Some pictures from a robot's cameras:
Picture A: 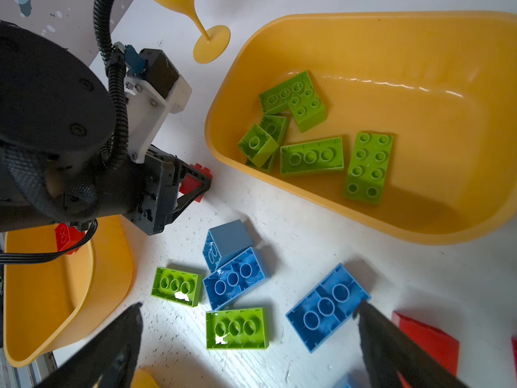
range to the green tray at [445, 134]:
20cm
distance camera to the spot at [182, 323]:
25cm
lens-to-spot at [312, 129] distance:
25cm
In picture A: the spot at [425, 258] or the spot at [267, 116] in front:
the spot at [425, 258]
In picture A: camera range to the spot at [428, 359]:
7cm
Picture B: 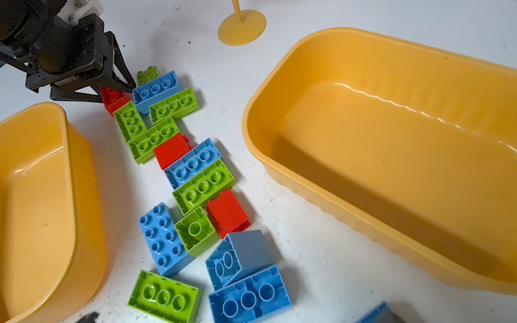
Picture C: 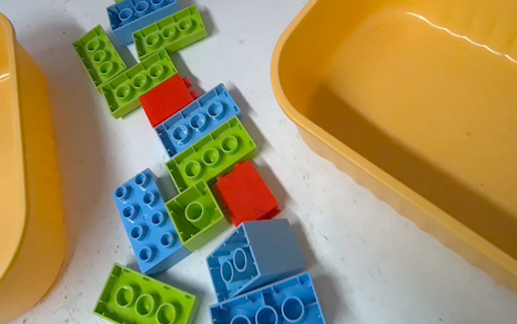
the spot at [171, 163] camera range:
31cm
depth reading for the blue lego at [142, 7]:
37cm
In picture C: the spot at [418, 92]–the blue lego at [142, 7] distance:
25cm
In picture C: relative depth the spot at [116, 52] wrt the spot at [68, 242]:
5cm
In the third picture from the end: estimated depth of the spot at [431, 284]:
18cm
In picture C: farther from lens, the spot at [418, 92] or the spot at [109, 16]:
the spot at [109, 16]
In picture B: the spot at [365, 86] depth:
32cm
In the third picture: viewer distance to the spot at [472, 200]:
27cm
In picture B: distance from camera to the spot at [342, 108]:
32cm
